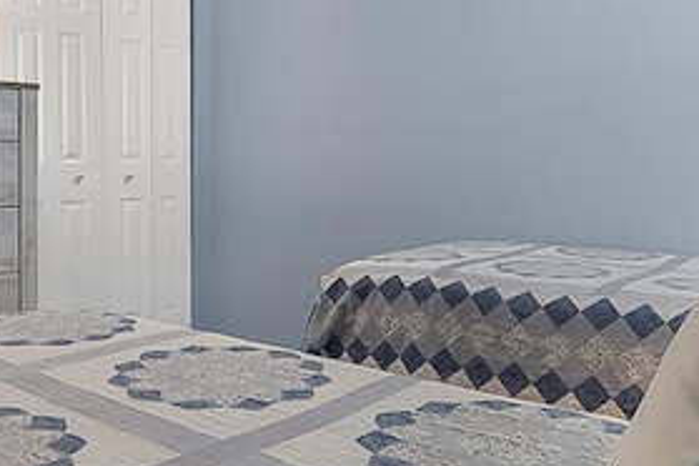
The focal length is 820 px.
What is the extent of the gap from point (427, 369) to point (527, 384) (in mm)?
282

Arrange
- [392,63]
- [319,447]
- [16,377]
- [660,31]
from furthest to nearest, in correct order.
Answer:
[392,63] > [660,31] > [16,377] > [319,447]

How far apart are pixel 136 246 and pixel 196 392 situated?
3.04 m

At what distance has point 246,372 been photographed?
4.81ft

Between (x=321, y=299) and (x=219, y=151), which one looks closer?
(x=321, y=299)

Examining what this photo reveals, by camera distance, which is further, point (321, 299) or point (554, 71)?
point (554, 71)

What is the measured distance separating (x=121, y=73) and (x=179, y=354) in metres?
2.87

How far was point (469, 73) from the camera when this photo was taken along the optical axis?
379cm

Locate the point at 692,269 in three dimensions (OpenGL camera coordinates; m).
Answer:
(1.04, -0.10, -2.88)

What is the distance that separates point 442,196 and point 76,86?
1827 millimetres

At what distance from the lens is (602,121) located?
351cm

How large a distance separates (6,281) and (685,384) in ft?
9.22

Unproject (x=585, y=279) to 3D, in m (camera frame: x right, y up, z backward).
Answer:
(0.67, -0.13, -2.66)

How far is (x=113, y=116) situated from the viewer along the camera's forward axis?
160 inches

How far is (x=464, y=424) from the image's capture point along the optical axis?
1258mm

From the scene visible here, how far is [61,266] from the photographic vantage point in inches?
151

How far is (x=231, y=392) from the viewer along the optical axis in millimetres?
1348

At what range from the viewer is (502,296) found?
2.55m

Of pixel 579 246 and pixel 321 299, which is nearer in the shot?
pixel 321 299

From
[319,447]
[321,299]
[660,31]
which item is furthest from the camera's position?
[660,31]

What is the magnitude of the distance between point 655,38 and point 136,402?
276 cm

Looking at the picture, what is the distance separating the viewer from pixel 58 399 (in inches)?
49.3

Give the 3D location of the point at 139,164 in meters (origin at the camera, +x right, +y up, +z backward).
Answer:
(-1.11, 0.36, -4.22)
